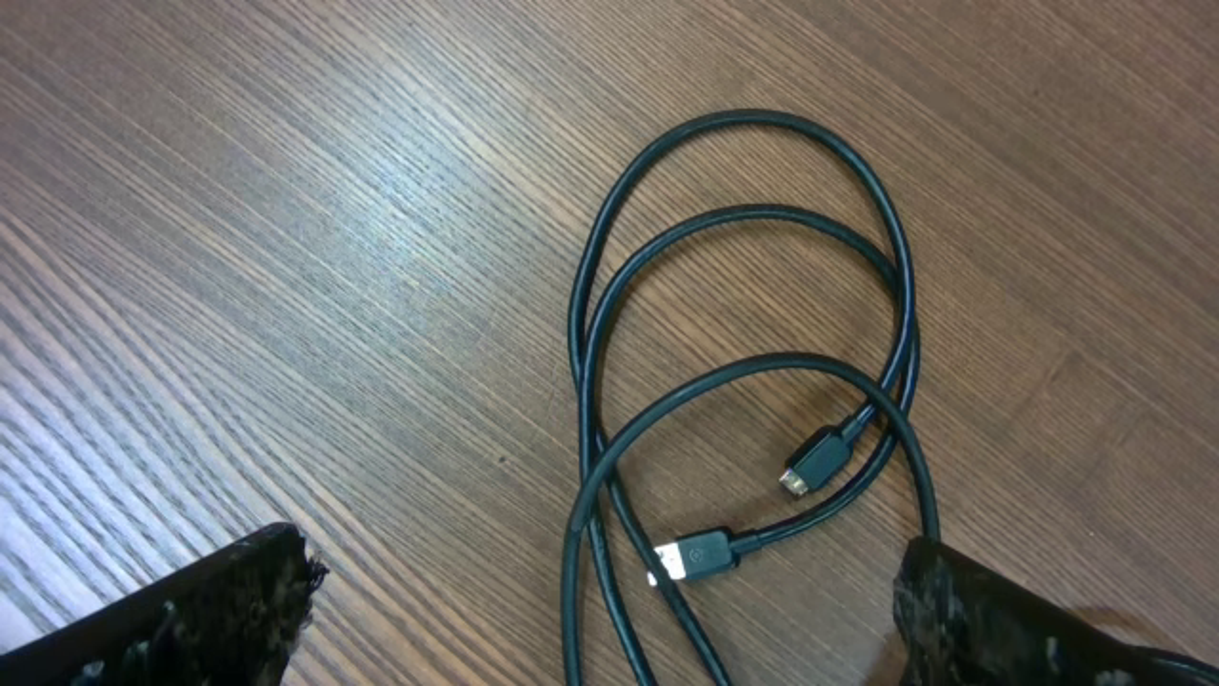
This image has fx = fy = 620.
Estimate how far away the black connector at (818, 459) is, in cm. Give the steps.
Real size ≈ 2.7 cm
Opposite edges: (789, 490), (842, 436)
Size in pixels = √((842 - 789)² + (490 - 436)²) = 76 px
Depth = focal length · real size / size in pixels = 620 · 2.7 / 76 = 22.0 cm
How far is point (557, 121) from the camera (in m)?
0.23
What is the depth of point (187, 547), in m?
0.21
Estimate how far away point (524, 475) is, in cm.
22.0
